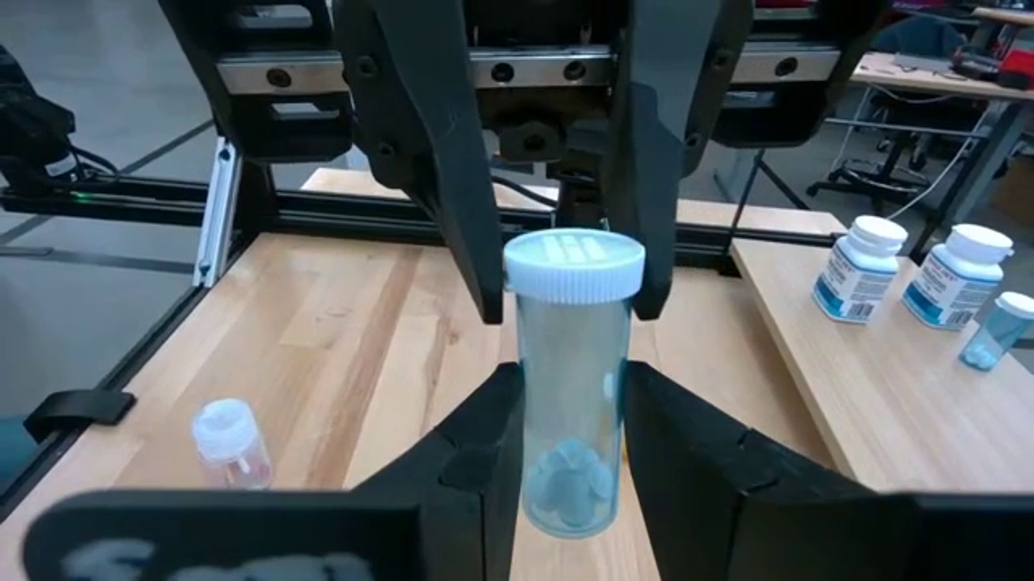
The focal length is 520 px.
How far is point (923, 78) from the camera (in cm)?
223.6
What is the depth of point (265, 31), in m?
0.138
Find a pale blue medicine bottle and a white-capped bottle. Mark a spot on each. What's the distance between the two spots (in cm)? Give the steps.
Pale blue medicine bottle: pixel (572, 265), depth ≈ 8.7 cm
White-capped bottle: pixel (852, 283), depth ≈ 43.1 cm
Difference across the image ≈ 26.9 cm
Depth difference = 43.1 − 8.7 = 34.4 cm
Distance = √(difference across the image² + depth difference²) = √(26.9² + 34.4²) = 43.7 cm
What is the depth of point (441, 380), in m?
0.421
